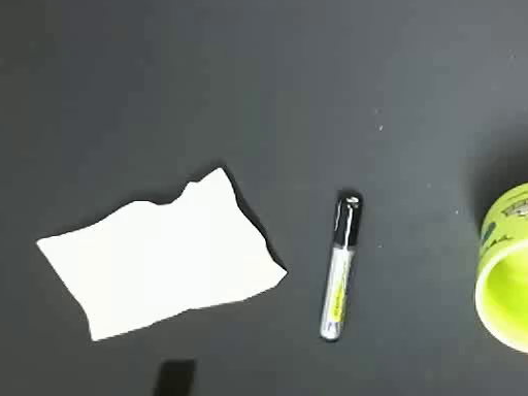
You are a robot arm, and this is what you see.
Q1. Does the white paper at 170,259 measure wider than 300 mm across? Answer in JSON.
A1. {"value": false}

